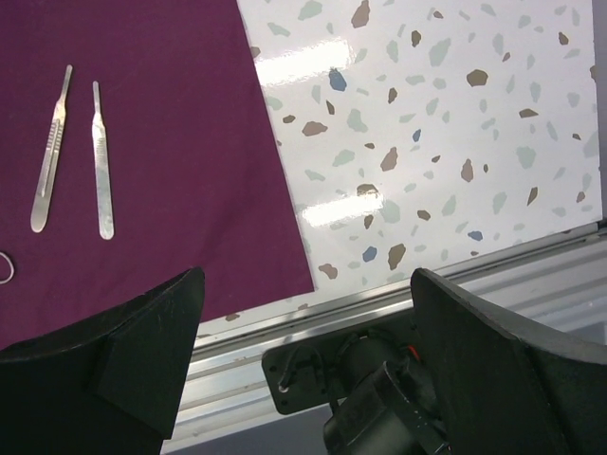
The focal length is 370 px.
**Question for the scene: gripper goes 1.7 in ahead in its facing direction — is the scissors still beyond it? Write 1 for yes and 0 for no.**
1

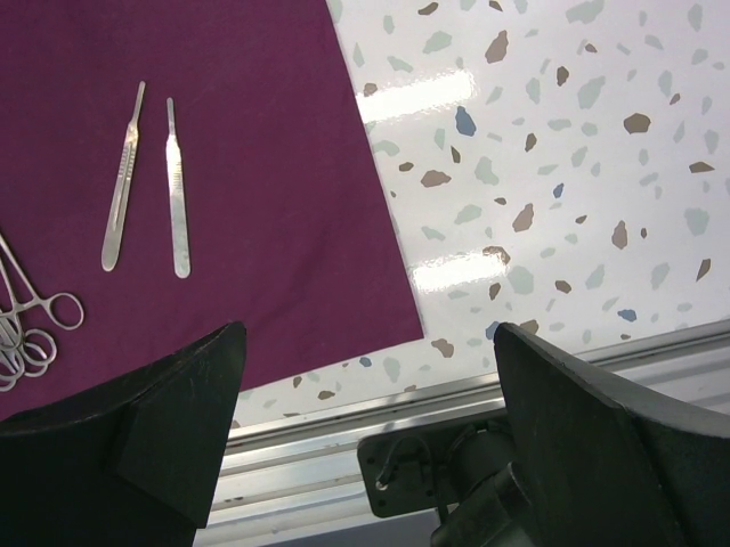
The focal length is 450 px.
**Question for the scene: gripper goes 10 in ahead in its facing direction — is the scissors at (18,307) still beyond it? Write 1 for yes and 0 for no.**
0

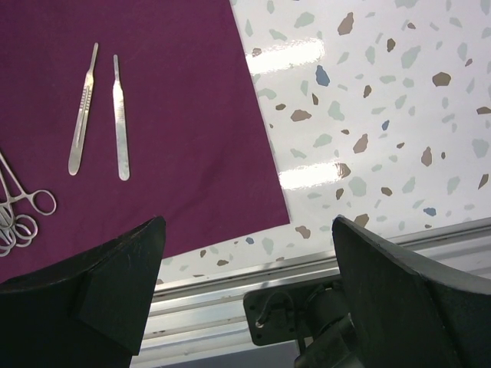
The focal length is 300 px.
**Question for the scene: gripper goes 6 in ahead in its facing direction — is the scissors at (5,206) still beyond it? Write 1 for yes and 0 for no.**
0

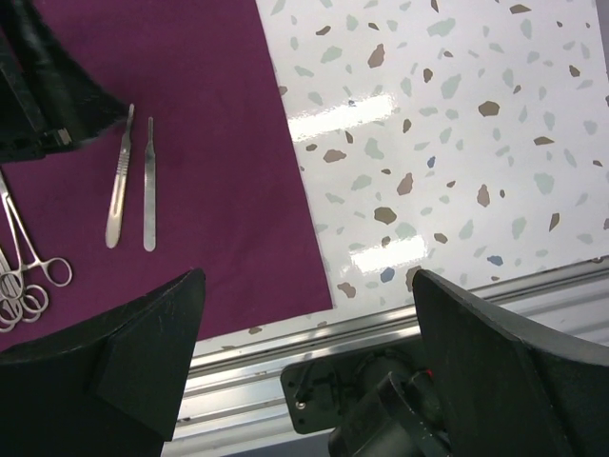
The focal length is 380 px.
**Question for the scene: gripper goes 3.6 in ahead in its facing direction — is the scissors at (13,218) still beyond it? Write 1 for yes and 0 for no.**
1

